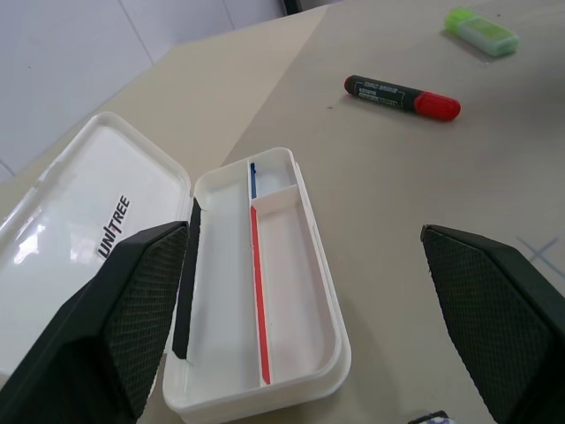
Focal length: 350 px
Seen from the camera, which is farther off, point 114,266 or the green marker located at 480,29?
It would be the green marker located at 480,29.
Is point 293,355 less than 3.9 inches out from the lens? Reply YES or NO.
NO.
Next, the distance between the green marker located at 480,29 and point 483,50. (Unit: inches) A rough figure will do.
About 1 inch.
